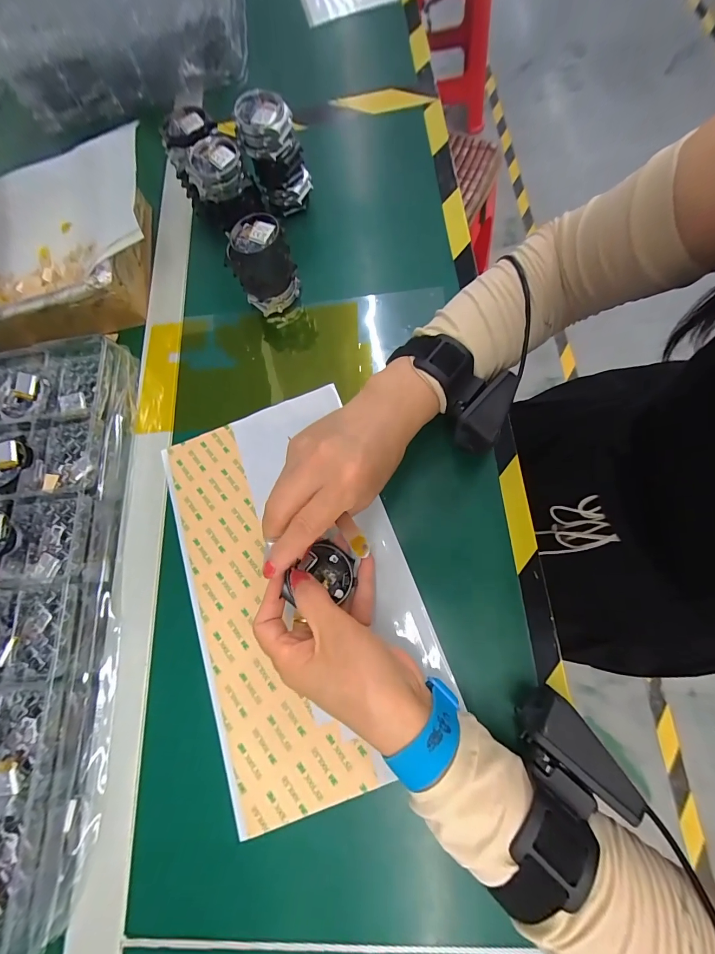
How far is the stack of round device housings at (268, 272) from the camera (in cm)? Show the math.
Edge pixels: (241, 219), (288, 312)
Actual size ≈ 9.8 cm
Size in pixels = √((288 − 241)² + (312 − 219)²) = 104 px
Focal length ≈ 370 px
Distance = focal length × actual size ÷ size in pixels = 370 × 9.8 ÷ 104 = 34.9 cm
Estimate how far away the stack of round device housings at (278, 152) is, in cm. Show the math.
Edge pixels: (253, 89), (291, 215)
Actual size ≈ 13.1 cm
Size in pixels = √((291 − 253)² + (215 − 89)²) = 132 px
Distance = focal length × actual size ÷ size in pixels = 370 × 13.1 ÷ 132 = 36.7 cm
